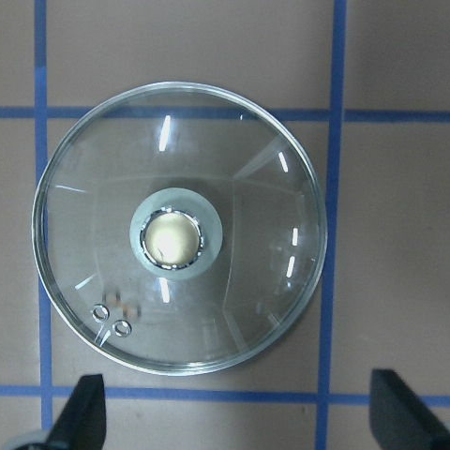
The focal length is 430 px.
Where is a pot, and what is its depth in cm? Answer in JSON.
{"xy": [85, 168], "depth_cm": 34.2}
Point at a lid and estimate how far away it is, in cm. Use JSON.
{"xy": [207, 319], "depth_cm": 35.4}
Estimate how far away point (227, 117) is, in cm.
34.2
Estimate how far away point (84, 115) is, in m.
0.334
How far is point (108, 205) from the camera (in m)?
0.345
